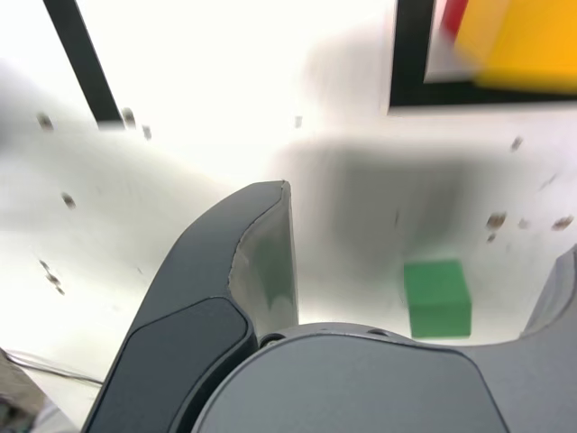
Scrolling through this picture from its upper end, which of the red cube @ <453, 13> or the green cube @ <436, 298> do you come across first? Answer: The red cube.
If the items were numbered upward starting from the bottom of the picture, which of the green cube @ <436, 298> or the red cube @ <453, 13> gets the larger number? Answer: The red cube.
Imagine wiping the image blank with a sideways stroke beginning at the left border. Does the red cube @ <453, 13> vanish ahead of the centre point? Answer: No.
